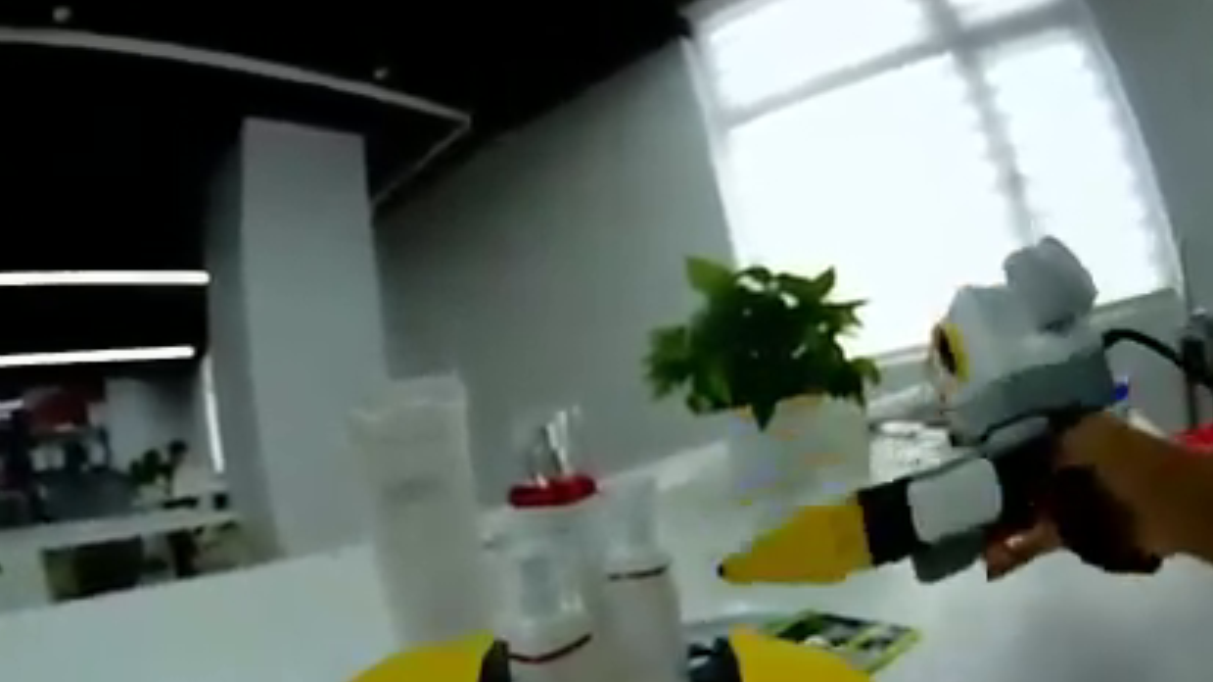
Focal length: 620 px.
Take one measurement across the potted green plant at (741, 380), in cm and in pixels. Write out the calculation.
Actual span ≈ 36.2 cm
Endpoints: (648, 371), (865, 392)
Apparent span = √((865 − 648)² + (392 − 371)²) = 218 px
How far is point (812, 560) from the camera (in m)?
0.23
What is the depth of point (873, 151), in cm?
212.3
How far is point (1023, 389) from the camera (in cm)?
20.0
